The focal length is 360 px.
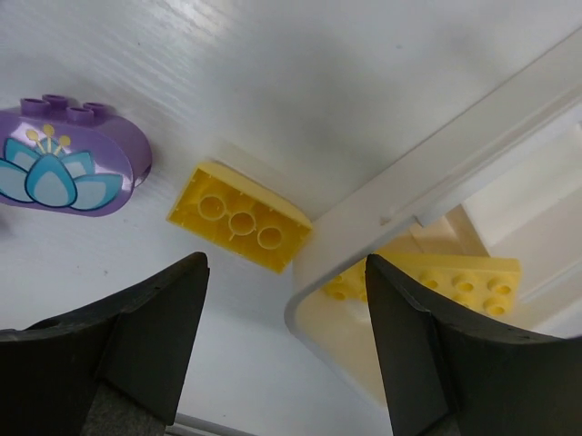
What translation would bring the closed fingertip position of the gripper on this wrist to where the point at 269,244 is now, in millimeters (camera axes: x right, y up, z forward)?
(-9, 4, 29)

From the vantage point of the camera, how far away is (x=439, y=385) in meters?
0.069

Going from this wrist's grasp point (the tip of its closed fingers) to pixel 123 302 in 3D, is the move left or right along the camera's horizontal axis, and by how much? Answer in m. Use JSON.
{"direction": "left", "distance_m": 0.039}

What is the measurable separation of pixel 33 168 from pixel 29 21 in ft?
0.202

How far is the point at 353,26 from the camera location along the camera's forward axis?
0.536ft

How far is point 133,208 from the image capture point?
18.2 cm

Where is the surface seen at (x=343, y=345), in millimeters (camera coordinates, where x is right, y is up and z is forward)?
(22, -64, 175)

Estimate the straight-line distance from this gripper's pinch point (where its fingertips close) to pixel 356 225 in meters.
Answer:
0.039

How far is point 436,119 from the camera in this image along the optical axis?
0.187 m

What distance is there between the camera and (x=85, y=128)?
0.136 m

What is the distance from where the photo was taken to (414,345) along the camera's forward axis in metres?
0.084

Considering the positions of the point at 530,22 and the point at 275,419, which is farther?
the point at 275,419

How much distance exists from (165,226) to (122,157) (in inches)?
2.16

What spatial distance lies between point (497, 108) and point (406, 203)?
0.068 metres

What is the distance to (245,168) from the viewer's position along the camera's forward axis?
0.599 ft

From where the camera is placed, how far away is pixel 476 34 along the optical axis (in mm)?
173

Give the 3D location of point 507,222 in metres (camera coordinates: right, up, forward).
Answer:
(0.128, -0.004, 0.218)

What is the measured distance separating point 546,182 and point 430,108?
91 mm

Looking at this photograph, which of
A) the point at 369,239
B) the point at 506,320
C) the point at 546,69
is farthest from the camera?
the point at 506,320

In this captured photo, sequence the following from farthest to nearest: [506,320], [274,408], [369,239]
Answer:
[274,408] > [506,320] > [369,239]

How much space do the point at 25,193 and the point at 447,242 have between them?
214mm

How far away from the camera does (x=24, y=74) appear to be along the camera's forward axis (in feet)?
0.498

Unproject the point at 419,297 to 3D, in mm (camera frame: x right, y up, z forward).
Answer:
(32, -22, 95)

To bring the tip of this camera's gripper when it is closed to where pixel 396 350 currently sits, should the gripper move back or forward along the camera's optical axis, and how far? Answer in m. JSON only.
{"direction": "back", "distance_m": 0.050}

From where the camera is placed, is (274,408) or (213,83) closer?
(213,83)
